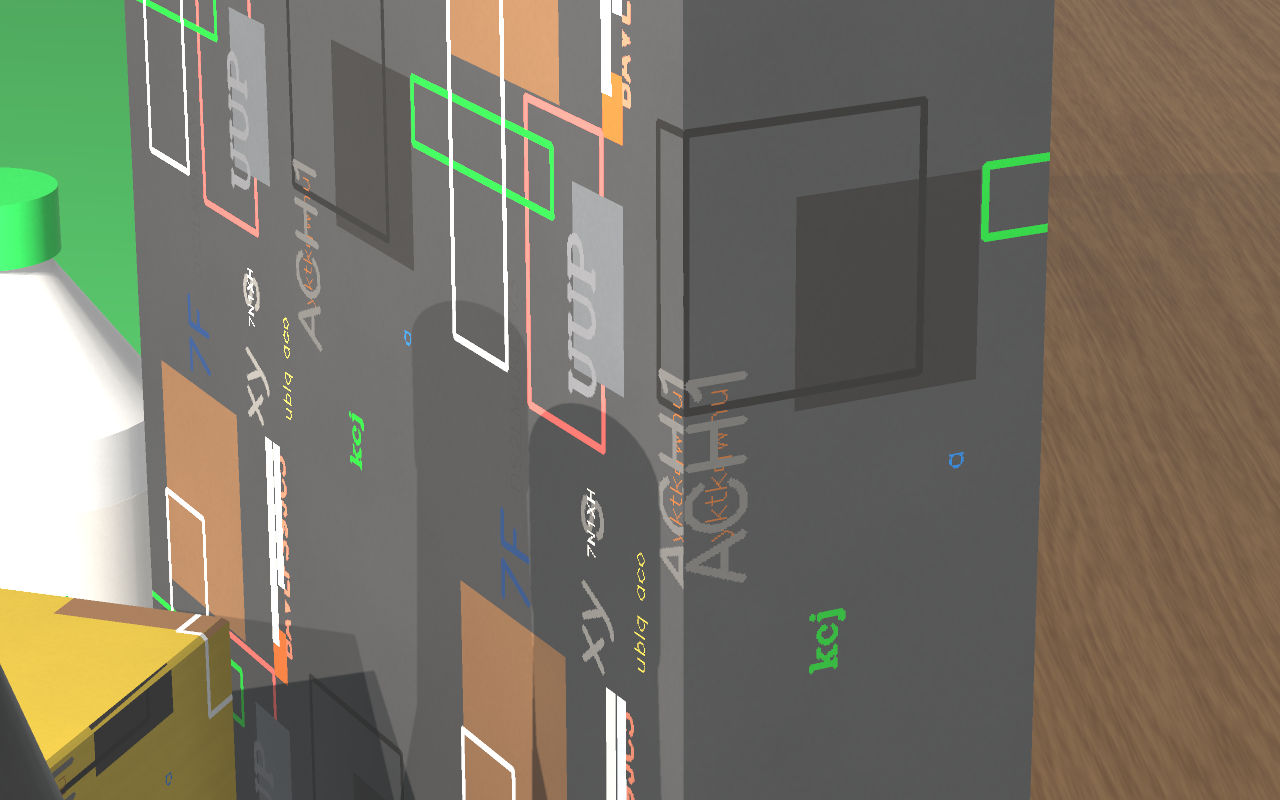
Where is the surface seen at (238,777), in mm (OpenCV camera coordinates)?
(-68, 64, 649)

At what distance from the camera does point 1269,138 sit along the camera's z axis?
4067mm

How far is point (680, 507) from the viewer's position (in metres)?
0.488

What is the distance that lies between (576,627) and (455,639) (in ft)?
0.136

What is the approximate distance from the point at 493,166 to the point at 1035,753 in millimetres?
2069

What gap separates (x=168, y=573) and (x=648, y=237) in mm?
204

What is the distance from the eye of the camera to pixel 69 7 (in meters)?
1.556

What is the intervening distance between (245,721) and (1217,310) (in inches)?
114.56

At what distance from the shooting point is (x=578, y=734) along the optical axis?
1.726ft

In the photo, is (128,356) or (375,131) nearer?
(375,131)

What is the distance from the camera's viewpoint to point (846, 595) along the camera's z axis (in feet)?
1.652

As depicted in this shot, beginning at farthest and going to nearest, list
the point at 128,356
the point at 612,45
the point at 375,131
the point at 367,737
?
the point at 128,356 → the point at 367,737 → the point at 375,131 → the point at 612,45

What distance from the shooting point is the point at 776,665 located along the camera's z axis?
0.501 metres

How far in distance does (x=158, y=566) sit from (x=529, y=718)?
0.147m

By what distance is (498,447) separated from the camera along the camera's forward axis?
1.755ft

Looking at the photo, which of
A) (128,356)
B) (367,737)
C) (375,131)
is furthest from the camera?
(128,356)

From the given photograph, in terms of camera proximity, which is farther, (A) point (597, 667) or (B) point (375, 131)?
(B) point (375, 131)

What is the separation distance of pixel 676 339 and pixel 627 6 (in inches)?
1.65

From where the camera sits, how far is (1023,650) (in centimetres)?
52.0

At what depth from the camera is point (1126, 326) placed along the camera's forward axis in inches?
135.60

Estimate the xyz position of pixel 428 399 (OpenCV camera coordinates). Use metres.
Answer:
(-0.030, 0.000, 0.554)

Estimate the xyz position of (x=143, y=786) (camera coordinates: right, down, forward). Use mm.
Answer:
(-69, 54, 540)

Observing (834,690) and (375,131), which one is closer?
(834,690)
